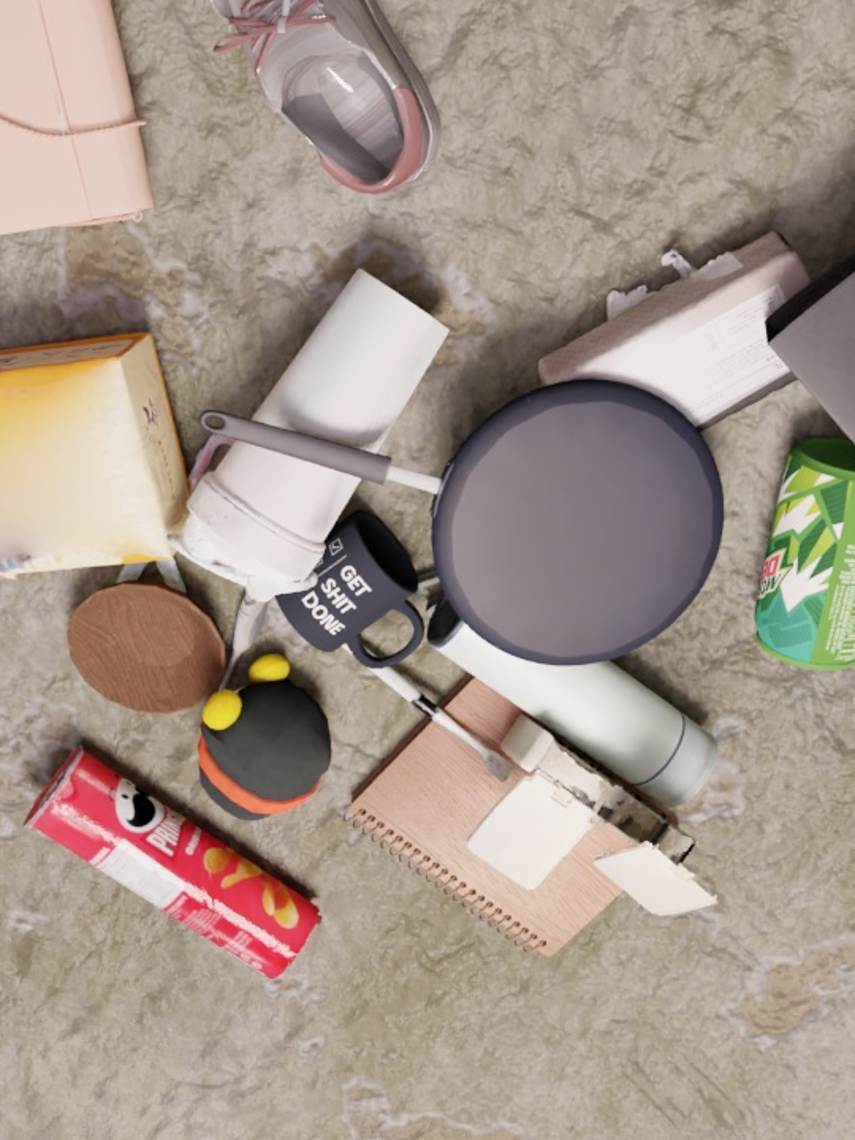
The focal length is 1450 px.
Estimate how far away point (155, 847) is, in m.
1.093
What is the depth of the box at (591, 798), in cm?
99.8
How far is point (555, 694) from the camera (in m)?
1.011
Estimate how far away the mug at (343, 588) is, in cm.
102.8
